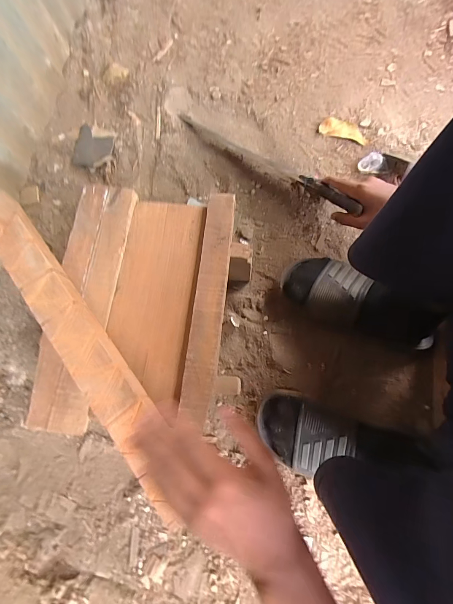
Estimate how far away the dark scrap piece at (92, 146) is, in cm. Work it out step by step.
Edge pixels: (89, 126), (76, 166)
True size ≈ 9.1 cm
Size in pixels = √((89 − 76)² + (166 − 126)²) = 42 px
Focal length ≈ 300 px
Depth = focal length × true size / size in pixels = 300 × 9.1 / 42 = 65.0 cm
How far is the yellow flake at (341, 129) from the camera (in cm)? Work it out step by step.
Edge pixels: (317, 128), (366, 140)
True size ≈ 10.8 cm
Size in pixels = √((366 − 317)² + (140 − 128)²) = 50 px
Depth = focal length × true size / size in pixels = 300 × 10.8 / 50 = 64.8 cm
